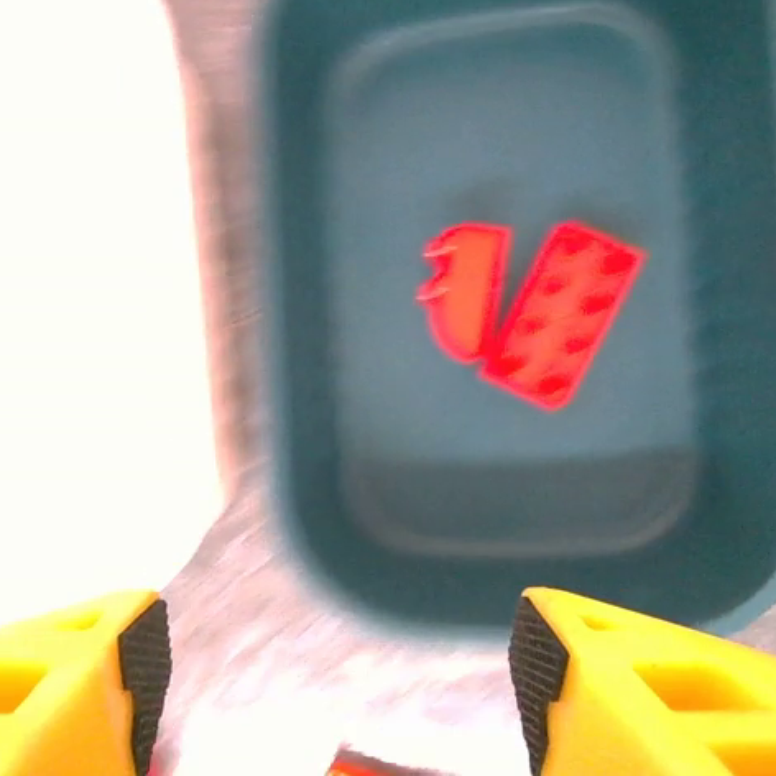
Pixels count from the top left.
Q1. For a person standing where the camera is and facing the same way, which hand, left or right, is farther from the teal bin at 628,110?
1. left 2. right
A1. 1.

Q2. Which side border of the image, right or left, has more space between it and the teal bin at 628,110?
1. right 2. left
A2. 2.

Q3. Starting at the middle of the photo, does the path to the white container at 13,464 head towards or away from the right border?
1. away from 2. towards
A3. 1.

